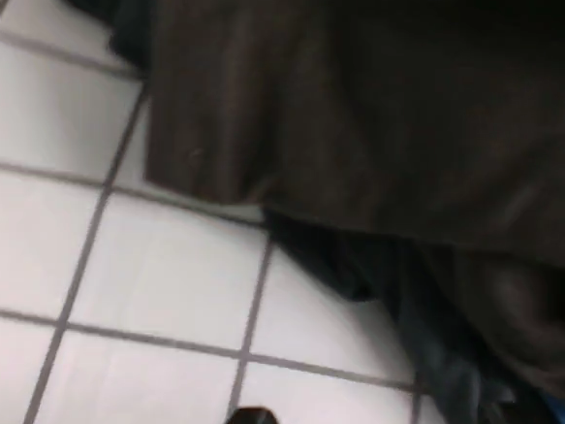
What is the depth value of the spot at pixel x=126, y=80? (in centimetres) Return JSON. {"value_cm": 27.2}
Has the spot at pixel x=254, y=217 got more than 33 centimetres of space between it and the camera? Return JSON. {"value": false}
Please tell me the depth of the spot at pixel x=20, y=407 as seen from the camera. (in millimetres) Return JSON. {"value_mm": 219}
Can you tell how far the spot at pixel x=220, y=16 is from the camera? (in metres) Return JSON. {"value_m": 0.216}
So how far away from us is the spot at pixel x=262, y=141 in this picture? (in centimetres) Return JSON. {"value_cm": 22.6}
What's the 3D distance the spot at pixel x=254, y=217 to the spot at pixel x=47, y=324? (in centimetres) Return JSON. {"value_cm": 6.3}
